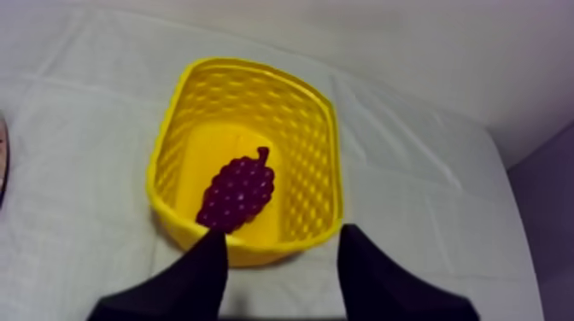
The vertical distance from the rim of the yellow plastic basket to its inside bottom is 109 mm.
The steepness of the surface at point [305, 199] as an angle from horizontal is 75 degrees.
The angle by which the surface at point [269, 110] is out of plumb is 8 degrees.
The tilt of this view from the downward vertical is 39 degrees.
